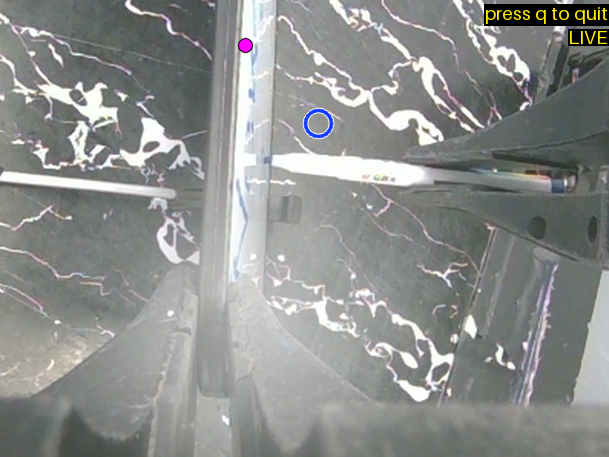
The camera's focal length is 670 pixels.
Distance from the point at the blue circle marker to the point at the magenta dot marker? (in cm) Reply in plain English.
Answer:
Taking depth into account, the point at the magenta dot marker and the point at the blue circle marker are 25.7 cm apart.
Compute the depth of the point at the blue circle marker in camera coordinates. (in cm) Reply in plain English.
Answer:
Relative to the camera, the point at the blue circle marker sits at a depth of 39.1 cm.
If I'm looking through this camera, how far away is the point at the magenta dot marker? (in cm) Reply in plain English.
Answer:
The distance from the camera to the point at the magenta dot marker is 13.6 cm.
